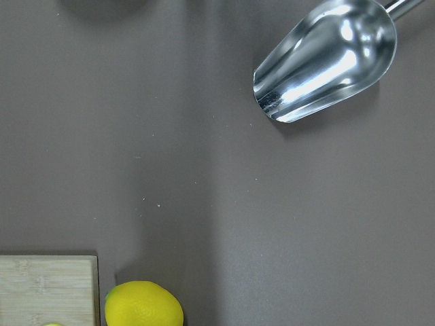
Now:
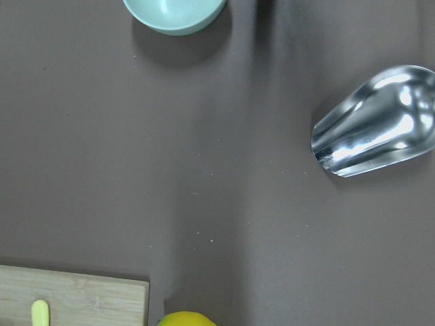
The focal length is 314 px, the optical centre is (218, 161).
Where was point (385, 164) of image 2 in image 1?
[331, 103]
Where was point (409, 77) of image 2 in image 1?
[349, 8]
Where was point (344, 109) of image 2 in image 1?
[284, 49]
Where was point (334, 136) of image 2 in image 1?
[276, 80]
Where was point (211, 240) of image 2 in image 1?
[158, 205]
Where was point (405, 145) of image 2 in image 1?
[350, 81]
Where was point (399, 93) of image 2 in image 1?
[340, 27]
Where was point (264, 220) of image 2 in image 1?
[212, 178]
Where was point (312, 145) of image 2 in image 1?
[255, 93]
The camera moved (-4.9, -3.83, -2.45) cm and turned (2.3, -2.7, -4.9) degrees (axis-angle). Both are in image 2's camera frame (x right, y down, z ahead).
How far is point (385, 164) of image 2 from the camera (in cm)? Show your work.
Same point in image 1: (331, 103)
Lens distortion: small
Without the rotation = (331, 103) rotated by (-2.3, 2.7, 4.9) degrees = (351, 126)
Disparity in y = 126 - 164 = -38 px
Pixels from centre = 126 - 161 = -35 px
Depth = (focal length * move down - pixels from centre * move ahead) / disparity = (314 * (-3.83) - (-35) * (-2.45)) / (-38) = (-1202.62 - 85.75) / (-38) = -1288.37 / (-38) = 33.9 cm
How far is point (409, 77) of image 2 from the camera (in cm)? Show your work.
Same point in image 1: (349, 8)
Lens distortion: small
Without the rotation = (349, 8) rotated by (-2.3, 2.7, 4.9) degrees = (376, 32)
Disparity in y = 32 - 77 = -45 px
Pixels from centre = 32 - 161 = -129 px
Depth = (focal length * move down - pixels from centre * move ahead) / disparity = (314 * (-3.83) - (-129) * (-2.45)) / (-45) = (-1202.62 - 316.05) / (-45) = -1518.67 / (-45) = 33.7 cm
